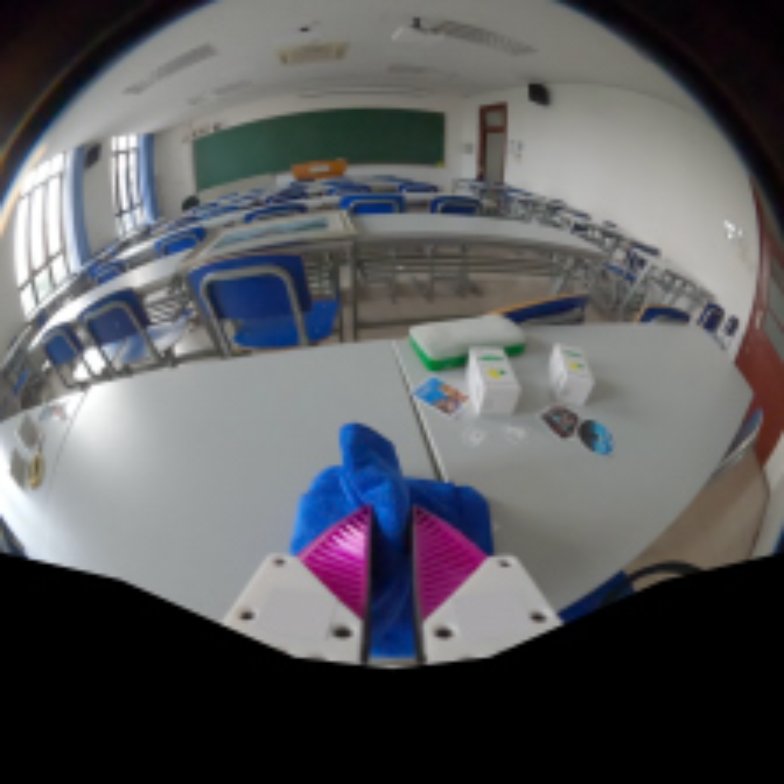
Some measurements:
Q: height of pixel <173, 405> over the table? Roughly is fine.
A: Approx. 0 millimeters
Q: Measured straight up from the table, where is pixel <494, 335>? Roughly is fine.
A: Approx. 33 millimeters
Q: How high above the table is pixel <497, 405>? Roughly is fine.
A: Approx. 17 millimeters
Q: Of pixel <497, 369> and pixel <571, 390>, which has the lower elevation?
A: Pixel <571, 390>
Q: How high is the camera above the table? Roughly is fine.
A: Approx. 254 millimeters
